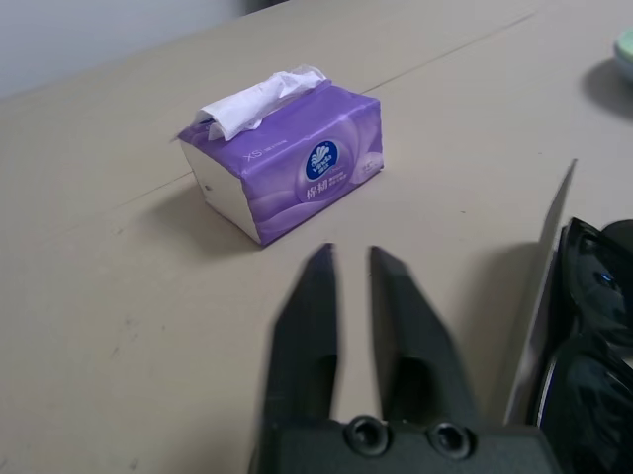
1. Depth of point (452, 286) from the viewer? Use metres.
0.215
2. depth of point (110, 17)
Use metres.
0.872
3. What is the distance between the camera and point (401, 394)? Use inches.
3.4
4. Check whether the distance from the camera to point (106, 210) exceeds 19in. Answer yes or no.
no
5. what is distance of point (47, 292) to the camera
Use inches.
10.6
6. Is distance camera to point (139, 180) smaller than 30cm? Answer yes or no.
no
